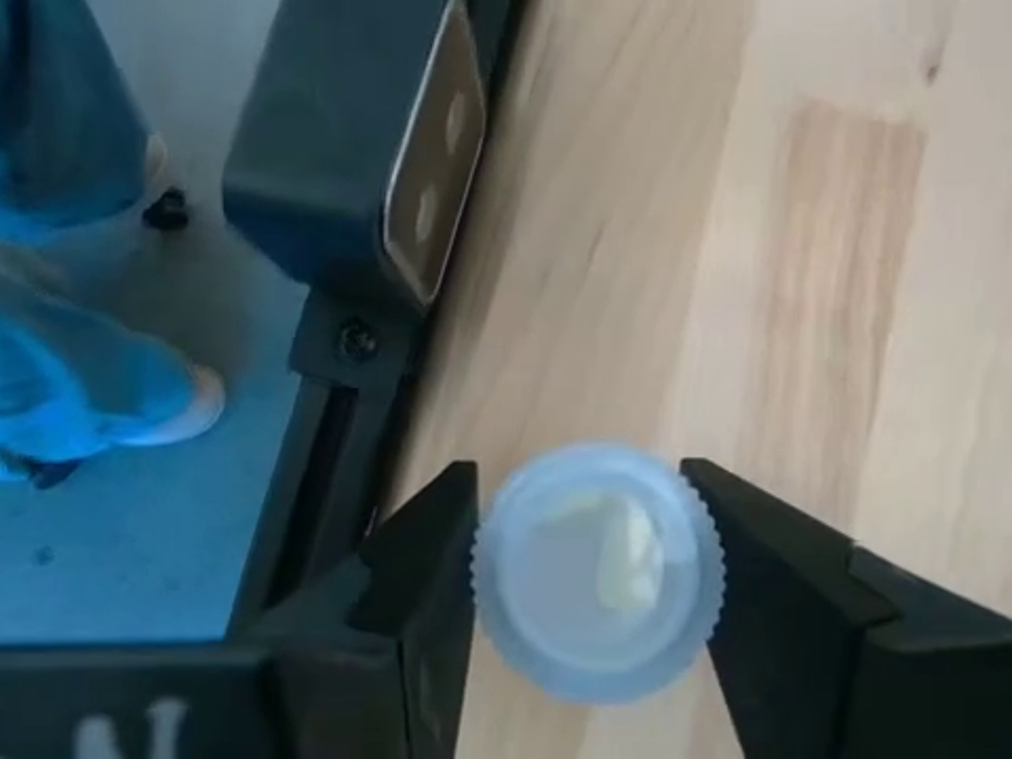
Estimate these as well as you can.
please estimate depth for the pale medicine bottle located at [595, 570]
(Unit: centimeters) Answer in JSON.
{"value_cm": 8.2}

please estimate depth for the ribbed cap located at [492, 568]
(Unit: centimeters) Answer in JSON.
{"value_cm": 8.4}

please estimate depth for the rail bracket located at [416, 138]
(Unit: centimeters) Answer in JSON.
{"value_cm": 10.4}

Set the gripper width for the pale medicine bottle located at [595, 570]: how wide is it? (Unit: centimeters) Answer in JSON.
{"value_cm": 3.1}

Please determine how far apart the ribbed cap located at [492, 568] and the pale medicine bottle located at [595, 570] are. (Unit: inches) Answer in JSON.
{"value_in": 0.5}

